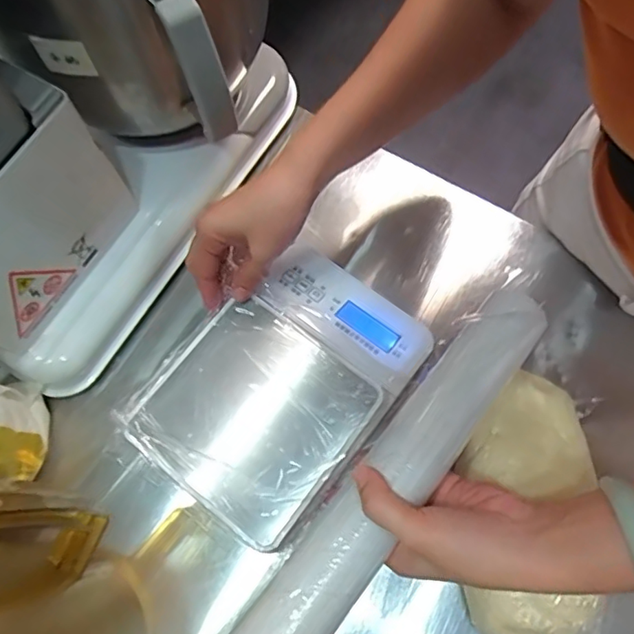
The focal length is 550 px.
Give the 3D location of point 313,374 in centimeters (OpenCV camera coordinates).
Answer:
(-0.3, 4.5, 43.1)

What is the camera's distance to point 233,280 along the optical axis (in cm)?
43.5

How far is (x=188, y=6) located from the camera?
0.31m

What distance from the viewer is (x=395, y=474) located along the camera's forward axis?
0.34 metres

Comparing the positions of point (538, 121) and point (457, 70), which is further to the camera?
point (538, 121)

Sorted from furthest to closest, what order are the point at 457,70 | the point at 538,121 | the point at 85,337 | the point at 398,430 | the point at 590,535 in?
the point at 538,121 → the point at 85,337 → the point at 457,70 → the point at 398,430 → the point at 590,535

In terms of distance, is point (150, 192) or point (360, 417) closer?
point (360, 417)

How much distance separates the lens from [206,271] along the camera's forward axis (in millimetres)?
413

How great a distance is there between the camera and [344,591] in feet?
1.03

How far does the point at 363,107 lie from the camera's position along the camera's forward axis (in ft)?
1.29

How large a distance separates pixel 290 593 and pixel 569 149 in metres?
0.42

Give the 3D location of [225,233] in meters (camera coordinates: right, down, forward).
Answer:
(-0.066, -0.061, 0.397)

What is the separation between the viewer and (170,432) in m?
0.41

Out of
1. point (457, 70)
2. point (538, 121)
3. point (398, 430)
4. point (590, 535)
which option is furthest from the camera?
point (538, 121)

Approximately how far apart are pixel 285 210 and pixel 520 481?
25.6 cm

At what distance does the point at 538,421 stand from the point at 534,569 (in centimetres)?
15.0

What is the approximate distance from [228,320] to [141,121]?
17.4cm

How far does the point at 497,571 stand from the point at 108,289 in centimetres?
36.0

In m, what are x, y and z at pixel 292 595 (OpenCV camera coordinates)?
(-0.014, 0.158, 0.310)

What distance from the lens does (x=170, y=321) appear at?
50.8cm

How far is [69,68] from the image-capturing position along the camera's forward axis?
0.36 m

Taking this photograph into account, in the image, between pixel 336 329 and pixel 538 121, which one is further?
pixel 538 121

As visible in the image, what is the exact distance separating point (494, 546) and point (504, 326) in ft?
0.49
